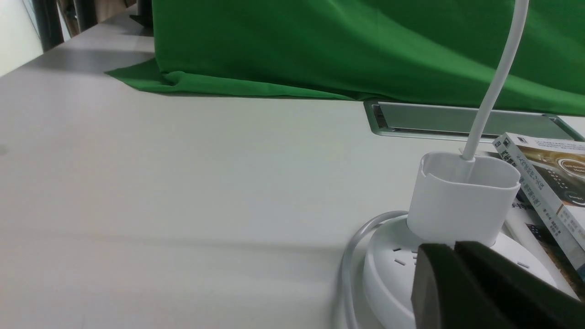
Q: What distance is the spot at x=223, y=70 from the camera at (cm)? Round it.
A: 64 cm.
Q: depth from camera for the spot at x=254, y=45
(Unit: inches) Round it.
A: 24 in.
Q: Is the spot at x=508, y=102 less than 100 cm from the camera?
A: Yep.
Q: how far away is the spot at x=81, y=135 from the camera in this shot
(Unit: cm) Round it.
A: 49 cm.
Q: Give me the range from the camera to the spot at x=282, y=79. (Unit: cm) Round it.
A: 64 cm.
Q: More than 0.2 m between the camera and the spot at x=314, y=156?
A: Yep.
